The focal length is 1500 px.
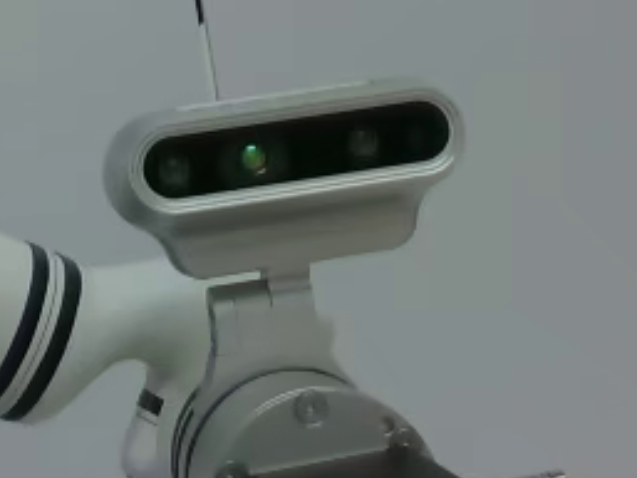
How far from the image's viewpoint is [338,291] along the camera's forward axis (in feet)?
2.922

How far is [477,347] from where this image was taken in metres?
0.899

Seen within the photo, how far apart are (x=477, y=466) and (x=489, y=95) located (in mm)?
218

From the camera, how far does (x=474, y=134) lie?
89.6 centimetres

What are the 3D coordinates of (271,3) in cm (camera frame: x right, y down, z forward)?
(-2.7, -13.9, 87.9)

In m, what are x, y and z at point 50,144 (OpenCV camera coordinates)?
(-0.155, -0.054, 0.858)

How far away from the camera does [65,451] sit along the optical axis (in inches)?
34.32

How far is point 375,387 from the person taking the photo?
0.894 meters

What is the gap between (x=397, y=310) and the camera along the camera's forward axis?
89.3 centimetres

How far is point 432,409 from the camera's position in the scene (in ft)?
2.942

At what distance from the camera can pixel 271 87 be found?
879 mm

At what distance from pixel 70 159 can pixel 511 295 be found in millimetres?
271

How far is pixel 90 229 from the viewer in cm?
86.5

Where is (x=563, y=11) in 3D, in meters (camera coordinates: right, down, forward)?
(0.146, -0.136, 0.901)
